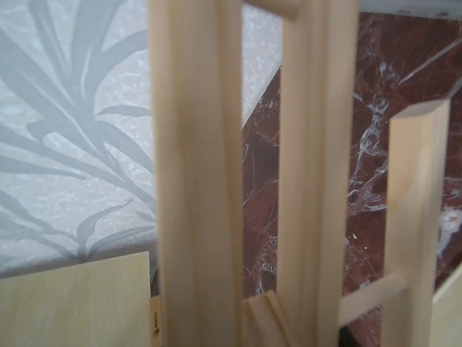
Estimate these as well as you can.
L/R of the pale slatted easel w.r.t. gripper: Right
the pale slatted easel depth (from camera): 6 cm
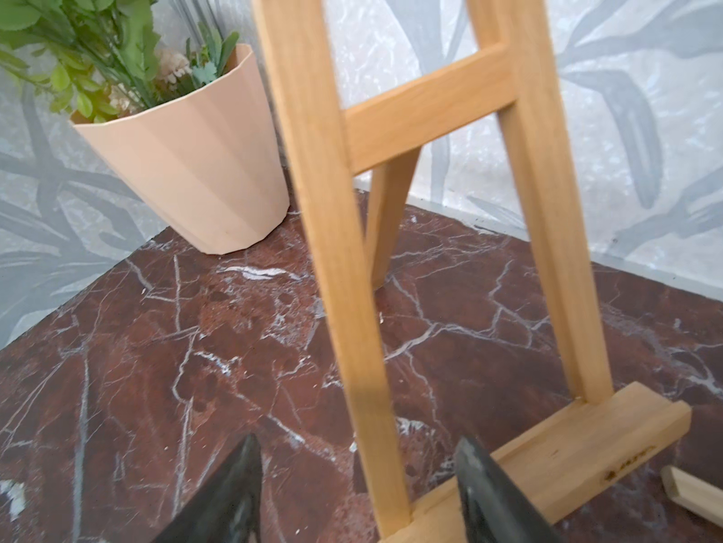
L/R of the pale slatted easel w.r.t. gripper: Right
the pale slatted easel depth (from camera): 17 cm
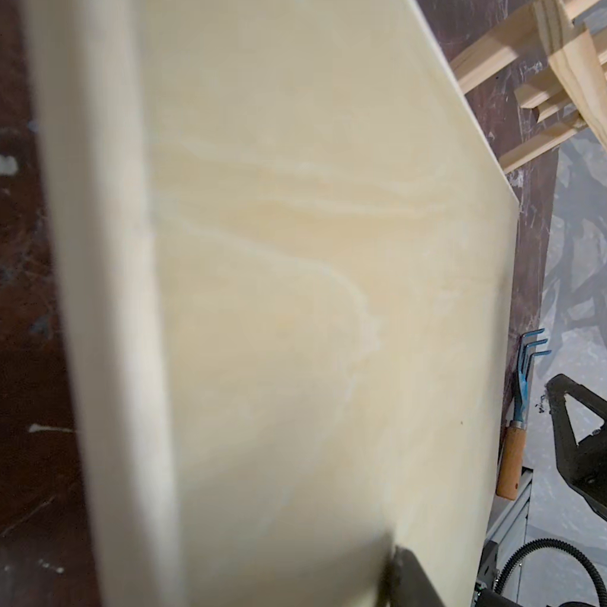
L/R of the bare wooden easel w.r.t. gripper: Right
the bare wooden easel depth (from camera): 18 cm
